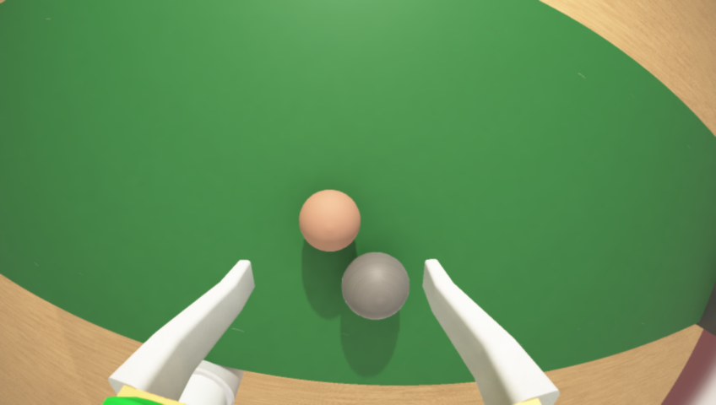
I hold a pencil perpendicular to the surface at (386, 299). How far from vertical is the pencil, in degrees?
9°
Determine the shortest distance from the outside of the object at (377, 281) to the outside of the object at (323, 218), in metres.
0.017 m
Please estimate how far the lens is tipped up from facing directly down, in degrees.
12°
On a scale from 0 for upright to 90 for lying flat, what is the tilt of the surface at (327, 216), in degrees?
68°
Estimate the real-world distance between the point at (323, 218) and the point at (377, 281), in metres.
0.072 m
